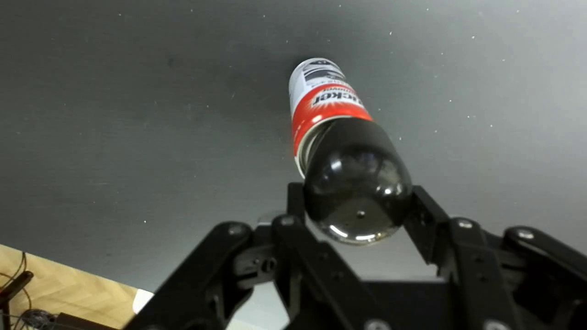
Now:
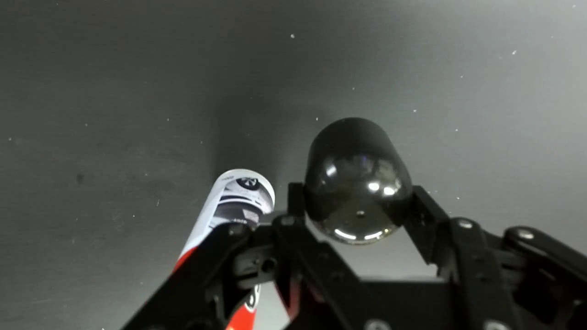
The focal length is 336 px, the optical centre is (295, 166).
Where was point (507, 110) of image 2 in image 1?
[548, 47]
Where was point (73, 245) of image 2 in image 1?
[144, 130]
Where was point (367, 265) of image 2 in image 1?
hidden
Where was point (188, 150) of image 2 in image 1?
[273, 47]
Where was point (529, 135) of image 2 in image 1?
[561, 74]
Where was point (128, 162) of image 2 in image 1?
[217, 51]
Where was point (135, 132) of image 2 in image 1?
[232, 23]
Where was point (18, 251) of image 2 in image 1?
[92, 129]
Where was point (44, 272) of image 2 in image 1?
[109, 154]
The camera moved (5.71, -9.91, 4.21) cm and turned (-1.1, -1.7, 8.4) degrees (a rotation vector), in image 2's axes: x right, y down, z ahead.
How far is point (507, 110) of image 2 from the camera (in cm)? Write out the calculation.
In image 1: (548, 47)
Lens distortion: small
Without the rotation = (548, 47) rotated by (1.1, 1.7, -8.4) degrees = (545, -1)
Shift in y = -1 - 110 = -111 px
Pixels from centre = -1 - 166 = -167 px
Depth = (focal length * move down - pixels from centre * move ahead) / shift = (336 * (-9.91) - (-167) * 4.21) / (-111) = (-3329.76 - (-703.07)) / (-111) = -2626.69 / (-111) = 23.7 cm
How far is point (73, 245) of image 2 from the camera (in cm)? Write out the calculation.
In image 1: (144, 130)
Lens distortion: small
Without the rotation = (144, 130) rotated by (1.1, 1.7, -8.4) degrees = (152, 145)
Shift in y = 145 - 245 = -100 px
Pixels from centre = 145 - 166 = -21 px
Depth = (focal length * move down - pixels from centre * move ahead) / shift = (336 * (-9.91) - (-21) * 4.21) / (-100) = (-3329.76 - (-88.41)) / (-100) = -3241.35 / (-100) = 32.4 cm
